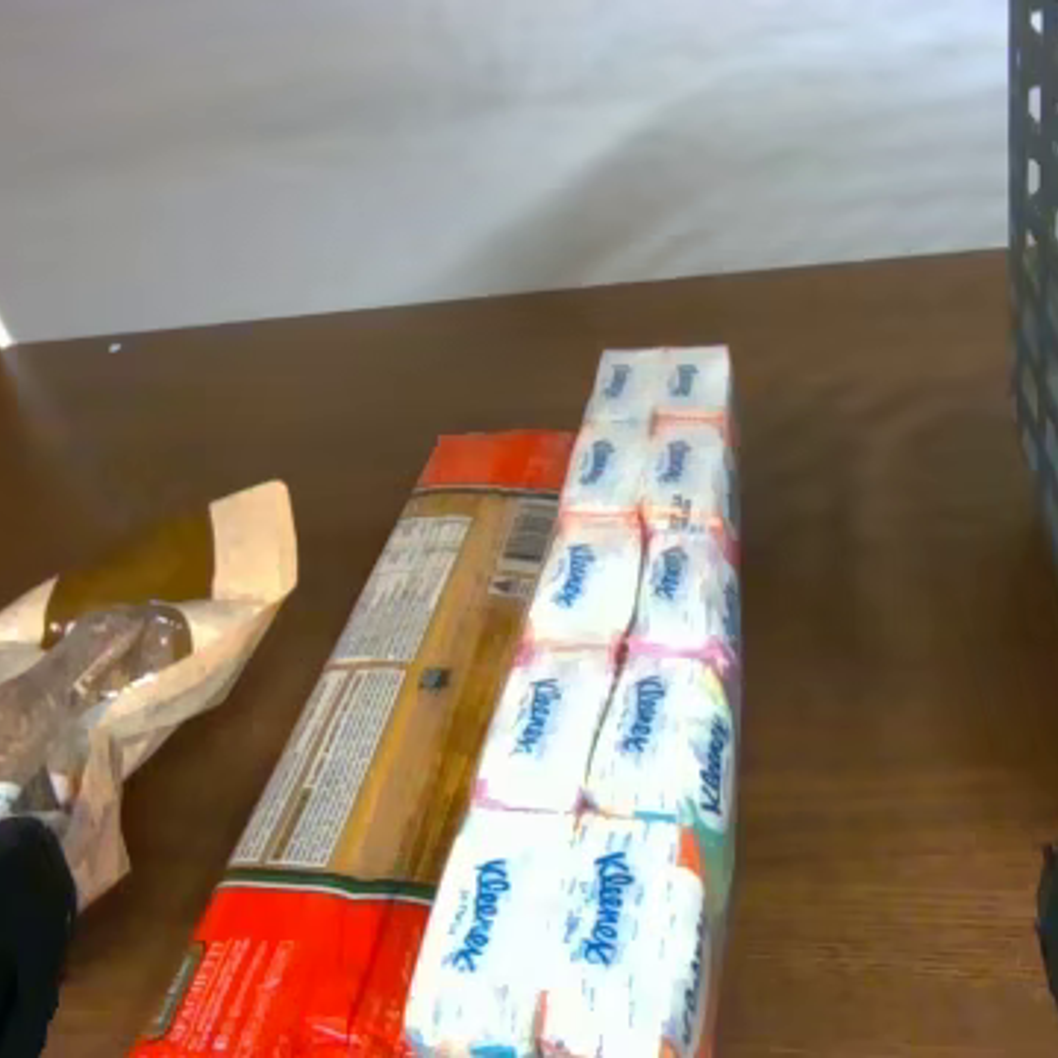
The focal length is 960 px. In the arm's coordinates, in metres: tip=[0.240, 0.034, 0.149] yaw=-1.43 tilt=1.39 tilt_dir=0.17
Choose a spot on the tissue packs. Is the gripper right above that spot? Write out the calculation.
Tissue packs: pixel (627, 733)
Spot straight below the gripper: below the picture
Error right in the picture ≈ -0.002 m
Error up in the picture ≈ 0.097 m
Picture right, in the arm's axes = (cos(yaw), sin(yaw)) = (cos(-1.43), sin(-1.43)) = (0.140, -0.990)
Picture up, in the arm's axes = (-sin(yaw), cos(yaw)) = (0.990, 0.140)
Move = error right × picture right + error up × picture up = -0.002 × (0.140, -0.990) + 0.097 × (0.990, 0.140) = (0.096, 0.016) m
Goal = tip + move = (0.240, 0.034) + (0.096, 0.016) = (0.336, 0.050) m
Distance to move = √(0.096² + 0.016²) = 0.097 m
Lined up (within 0.02 m)? 0.097 ≥ 0.02, so no
